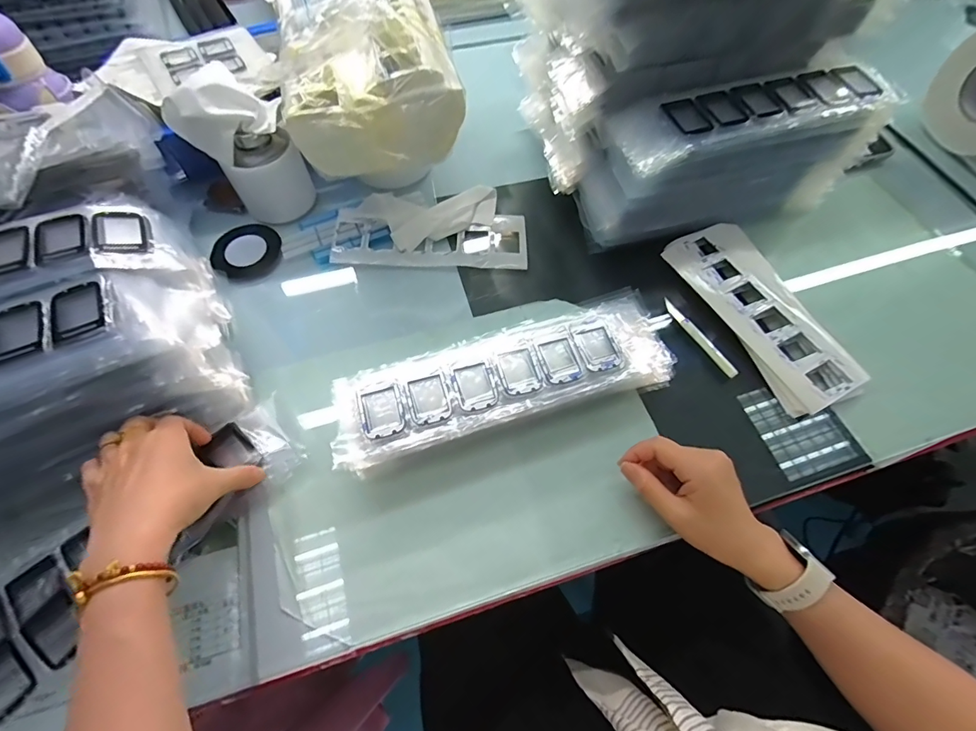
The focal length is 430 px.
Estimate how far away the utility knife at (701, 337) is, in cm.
46.7
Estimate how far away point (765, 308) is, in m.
0.467
